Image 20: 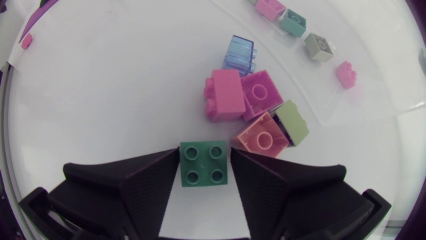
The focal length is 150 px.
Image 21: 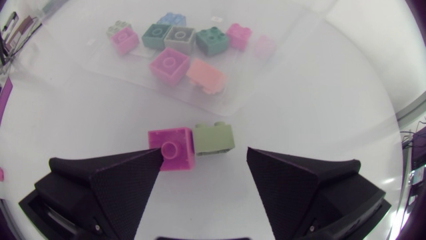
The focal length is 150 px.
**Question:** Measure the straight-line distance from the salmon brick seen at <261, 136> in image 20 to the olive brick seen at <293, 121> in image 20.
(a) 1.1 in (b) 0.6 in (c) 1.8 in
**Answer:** (a)

